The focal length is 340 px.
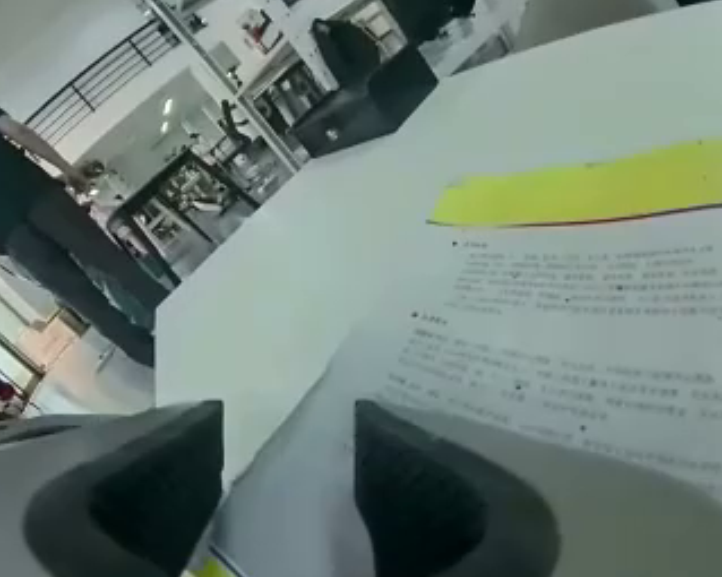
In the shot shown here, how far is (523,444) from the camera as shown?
120 millimetres

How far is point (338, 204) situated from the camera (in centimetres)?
38.7

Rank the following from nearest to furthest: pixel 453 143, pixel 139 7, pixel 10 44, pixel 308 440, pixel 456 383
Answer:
pixel 456 383, pixel 308 440, pixel 453 143, pixel 10 44, pixel 139 7

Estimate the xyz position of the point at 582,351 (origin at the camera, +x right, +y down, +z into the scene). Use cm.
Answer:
(8.2, 2.5, 12.2)

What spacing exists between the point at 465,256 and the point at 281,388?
0.452 feet

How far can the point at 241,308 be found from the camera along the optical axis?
13.51 inches

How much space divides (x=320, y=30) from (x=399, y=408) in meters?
0.892

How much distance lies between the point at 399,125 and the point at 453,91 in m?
0.088

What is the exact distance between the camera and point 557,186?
18.7cm

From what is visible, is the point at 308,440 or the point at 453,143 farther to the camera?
the point at 453,143

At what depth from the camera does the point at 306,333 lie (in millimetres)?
244

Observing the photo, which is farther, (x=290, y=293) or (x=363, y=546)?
(x=290, y=293)

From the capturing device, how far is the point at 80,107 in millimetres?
3822

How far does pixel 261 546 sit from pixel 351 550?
0.047m

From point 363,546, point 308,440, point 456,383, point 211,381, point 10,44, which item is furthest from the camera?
point 10,44

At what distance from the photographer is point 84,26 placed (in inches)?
127.03

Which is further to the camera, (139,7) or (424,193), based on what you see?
(139,7)

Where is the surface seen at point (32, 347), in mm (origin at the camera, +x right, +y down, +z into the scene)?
(-4148, 946, 3193)

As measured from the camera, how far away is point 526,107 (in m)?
0.276

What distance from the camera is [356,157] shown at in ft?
1.536

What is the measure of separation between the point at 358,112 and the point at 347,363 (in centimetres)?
38.3

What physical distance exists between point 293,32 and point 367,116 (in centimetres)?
50.1

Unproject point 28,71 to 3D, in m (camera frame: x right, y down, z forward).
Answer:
(-4.838, -3.146, 2.895)
